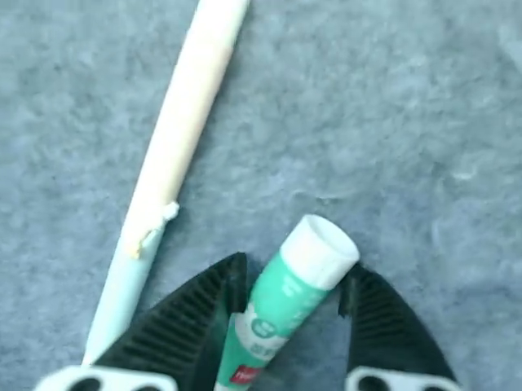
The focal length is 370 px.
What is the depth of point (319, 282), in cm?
9.9
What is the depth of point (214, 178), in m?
0.115
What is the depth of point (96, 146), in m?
0.117
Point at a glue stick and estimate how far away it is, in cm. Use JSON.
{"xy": [320, 247], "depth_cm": 9.6}
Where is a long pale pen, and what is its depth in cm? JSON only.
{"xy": [175, 155], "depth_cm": 10.4}
